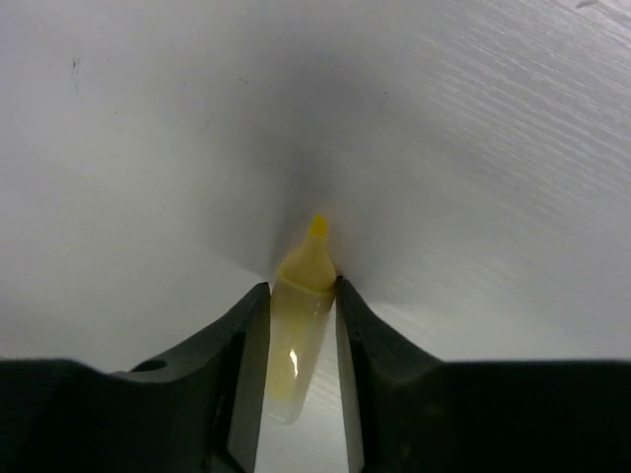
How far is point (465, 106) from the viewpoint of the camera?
11.4cm

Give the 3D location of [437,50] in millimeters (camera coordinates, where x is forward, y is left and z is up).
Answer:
(109, -34, 53)

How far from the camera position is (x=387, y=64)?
0.11m

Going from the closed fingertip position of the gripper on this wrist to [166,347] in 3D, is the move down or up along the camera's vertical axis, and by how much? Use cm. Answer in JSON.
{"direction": "down", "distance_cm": 3.4}

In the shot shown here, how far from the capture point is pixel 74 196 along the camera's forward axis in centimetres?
16.0

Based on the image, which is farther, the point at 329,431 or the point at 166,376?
the point at 329,431

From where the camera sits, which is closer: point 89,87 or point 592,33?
point 592,33

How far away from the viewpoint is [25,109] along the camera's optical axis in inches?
5.77

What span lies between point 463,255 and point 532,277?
2.5 centimetres

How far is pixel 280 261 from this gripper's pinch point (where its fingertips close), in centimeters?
1.4

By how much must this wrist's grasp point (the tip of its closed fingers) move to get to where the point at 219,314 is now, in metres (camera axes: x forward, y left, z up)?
(0.023, 0.038, -0.014)

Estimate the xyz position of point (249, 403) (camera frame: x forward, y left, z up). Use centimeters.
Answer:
(9.2, 1.6, -3.9)

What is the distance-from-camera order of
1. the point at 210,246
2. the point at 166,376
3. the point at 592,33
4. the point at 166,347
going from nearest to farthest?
the point at 166,376 < the point at 592,33 < the point at 210,246 < the point at 166,347

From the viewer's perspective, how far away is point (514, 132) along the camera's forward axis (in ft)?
0.38

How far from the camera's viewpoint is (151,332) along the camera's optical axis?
0.19 meters

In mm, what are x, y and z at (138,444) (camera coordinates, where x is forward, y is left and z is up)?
(45, 21, -24)

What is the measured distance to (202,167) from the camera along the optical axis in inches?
5.57

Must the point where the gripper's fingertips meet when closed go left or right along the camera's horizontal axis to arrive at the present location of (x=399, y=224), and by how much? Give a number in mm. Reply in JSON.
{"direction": "right", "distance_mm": 34}

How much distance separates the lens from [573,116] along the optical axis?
110 millimetres

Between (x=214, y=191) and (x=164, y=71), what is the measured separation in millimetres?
43

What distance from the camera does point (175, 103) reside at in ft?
0.44

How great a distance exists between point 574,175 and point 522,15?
0.05 metres

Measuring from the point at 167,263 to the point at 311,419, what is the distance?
0.10 metres

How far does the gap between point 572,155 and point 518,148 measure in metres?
0.01

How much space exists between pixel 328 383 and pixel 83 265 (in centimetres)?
12.5

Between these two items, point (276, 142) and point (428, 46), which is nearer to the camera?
point (428, 46)

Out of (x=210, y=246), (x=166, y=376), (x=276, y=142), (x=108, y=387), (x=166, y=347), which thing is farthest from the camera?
(x=166, y=347)
